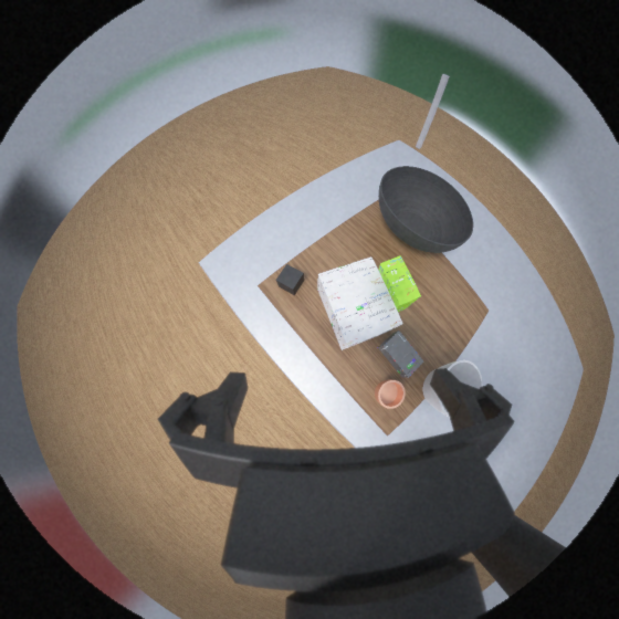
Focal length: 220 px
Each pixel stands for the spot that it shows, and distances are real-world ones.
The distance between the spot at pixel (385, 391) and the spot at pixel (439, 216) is 382 millimetres.
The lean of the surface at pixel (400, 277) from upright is 80 deg.
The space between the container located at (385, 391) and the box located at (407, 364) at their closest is 14 millimetres.
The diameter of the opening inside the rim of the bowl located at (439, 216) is 192 millimetres.
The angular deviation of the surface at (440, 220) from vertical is 47 deg.
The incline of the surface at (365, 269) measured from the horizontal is 0 deg.
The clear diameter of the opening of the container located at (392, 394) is 39 millimetres.
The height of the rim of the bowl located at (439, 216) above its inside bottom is 88 millimetres.
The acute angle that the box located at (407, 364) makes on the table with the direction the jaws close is 51 deg.
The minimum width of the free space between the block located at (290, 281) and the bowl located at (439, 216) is 172 millimetres.
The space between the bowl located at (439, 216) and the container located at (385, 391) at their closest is 223 millimetres.
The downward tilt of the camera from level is 75 deg.
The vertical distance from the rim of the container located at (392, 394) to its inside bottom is 23 millimetres.
